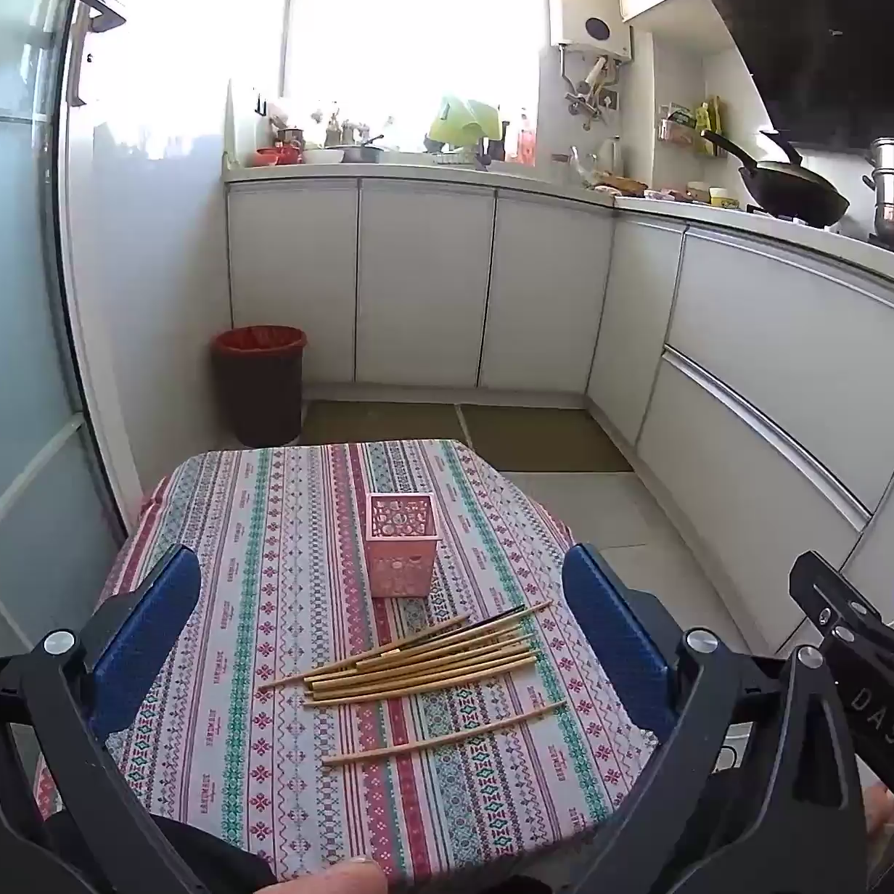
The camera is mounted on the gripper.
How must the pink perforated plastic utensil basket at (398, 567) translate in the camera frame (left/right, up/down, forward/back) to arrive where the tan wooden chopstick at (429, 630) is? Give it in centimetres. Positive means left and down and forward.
[-3.5, +6.8, -2.0]
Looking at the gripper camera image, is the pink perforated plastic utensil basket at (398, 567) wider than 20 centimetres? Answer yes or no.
No.
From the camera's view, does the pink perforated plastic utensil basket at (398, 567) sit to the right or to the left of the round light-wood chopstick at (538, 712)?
left
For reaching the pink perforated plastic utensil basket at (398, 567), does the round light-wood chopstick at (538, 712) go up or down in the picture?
up
